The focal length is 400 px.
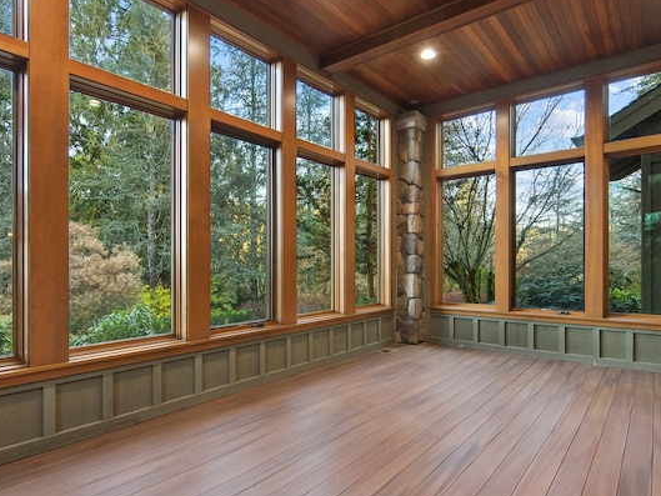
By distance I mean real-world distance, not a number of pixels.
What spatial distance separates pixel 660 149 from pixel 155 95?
5292 mm

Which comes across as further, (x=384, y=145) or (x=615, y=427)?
(x=384, y=145)

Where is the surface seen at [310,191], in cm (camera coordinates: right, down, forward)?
(-23, -67, 475)

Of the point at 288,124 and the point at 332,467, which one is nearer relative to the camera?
the point at 332,467

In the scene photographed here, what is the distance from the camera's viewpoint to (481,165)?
5.54 meters

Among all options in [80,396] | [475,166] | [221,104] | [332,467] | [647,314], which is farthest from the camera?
[475,166]

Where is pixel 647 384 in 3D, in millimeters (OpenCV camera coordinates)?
(3177, 1360, 3925)

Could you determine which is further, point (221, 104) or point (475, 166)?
point (475, 166)

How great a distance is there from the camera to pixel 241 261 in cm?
398

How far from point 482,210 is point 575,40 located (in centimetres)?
229

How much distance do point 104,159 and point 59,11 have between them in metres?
0.99

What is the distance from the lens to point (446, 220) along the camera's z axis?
5.98 metres

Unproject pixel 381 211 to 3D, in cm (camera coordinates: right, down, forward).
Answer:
(76, -54, 583)

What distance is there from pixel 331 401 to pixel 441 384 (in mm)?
1195

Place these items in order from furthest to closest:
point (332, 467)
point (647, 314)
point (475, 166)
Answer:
point (475, 166) → point (647, 314) → point (332, 467)

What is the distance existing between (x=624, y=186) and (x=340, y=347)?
154 inches

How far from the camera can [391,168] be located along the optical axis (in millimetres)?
5849

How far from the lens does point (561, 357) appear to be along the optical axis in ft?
16.1

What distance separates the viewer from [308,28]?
4.07m

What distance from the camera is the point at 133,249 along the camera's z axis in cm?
319

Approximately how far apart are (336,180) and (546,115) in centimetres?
292

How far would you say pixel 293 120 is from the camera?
4.35m

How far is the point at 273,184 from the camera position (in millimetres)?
4287
